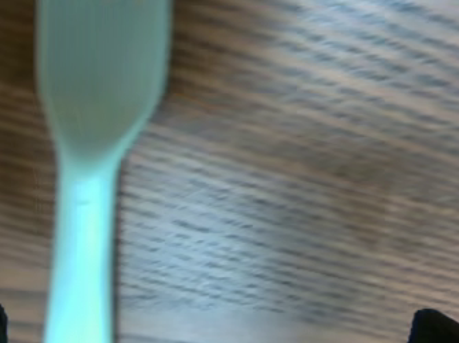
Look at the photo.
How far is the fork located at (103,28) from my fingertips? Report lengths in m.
0.06 meters
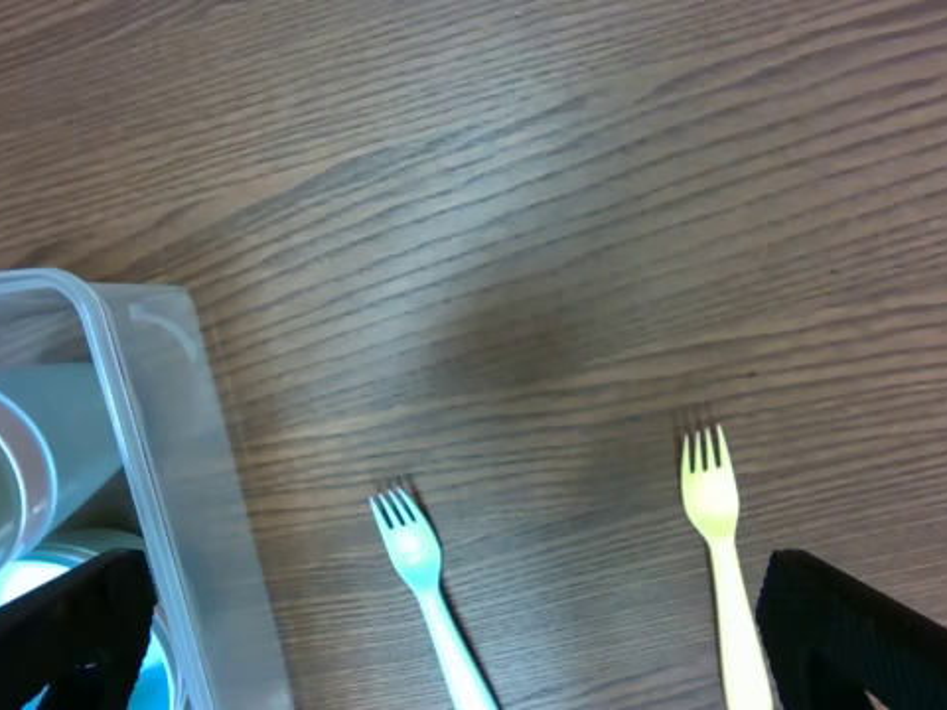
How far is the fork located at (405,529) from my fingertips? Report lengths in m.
0.23 meters
